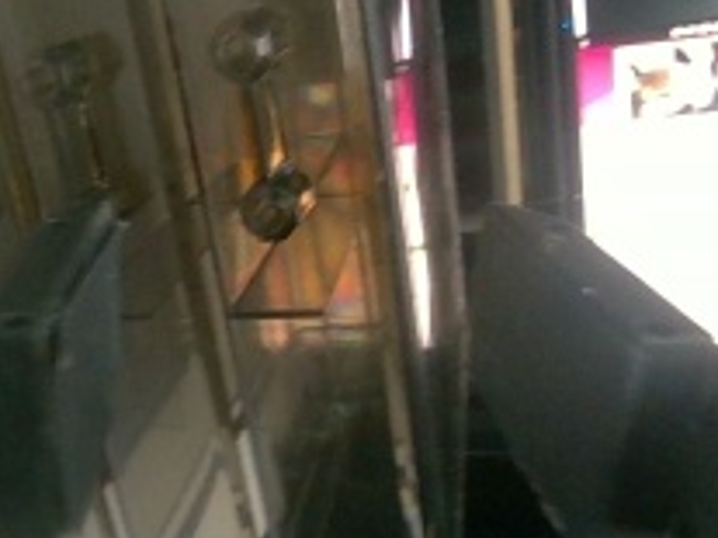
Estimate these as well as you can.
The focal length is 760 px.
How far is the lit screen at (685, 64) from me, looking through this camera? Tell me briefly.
The camera depth at the lit screen at (685, 64) is 160.5cm.
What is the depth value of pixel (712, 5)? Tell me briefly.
Measured from the camera, pixel (712, 5) is 154.5cm away.
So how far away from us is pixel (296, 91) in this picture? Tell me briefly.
The camera depth at pixel (296, 91) is 11.4cm.
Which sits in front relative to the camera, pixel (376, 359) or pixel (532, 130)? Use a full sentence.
For pixel (376, 359) versus pixel (532, 130), closer to the camera is pixel (376, 359).
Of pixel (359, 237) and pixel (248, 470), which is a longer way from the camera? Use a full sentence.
Between pixel (359, 237) and pixel (248, 470), the object deeper in the scene is pixel (248, 470).
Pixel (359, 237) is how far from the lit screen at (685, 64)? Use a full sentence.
The direct distance between the lit screen at (685, 64) and pixel (359, 237) works out to 167.6cm.
